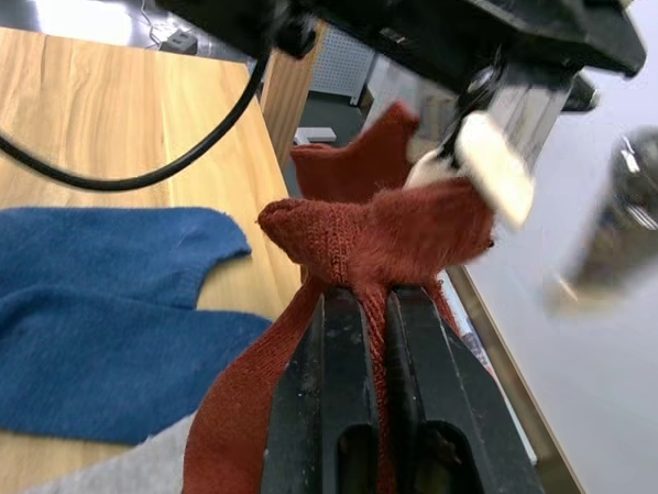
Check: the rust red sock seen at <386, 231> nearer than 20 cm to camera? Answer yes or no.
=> Yes
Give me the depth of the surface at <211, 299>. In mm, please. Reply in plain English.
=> From where the picture was taken, the surface at <211, 299> is about 307 mm away.
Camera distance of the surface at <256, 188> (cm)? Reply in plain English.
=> The surface at <256, 188> is at a depth of 39.7 cm.
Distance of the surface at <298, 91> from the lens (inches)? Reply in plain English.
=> The camera is separated from the surface at <298, 91> by 18.3 in.
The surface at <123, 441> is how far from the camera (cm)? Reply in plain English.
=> The surface at <123, 441> lies at roughly 23.3 cm from the camera.
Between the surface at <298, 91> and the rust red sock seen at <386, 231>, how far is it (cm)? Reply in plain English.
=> Straight-line distance, the rust red sock seen at <386, 231> to the surface at <298, 91>: 40.7 cm.
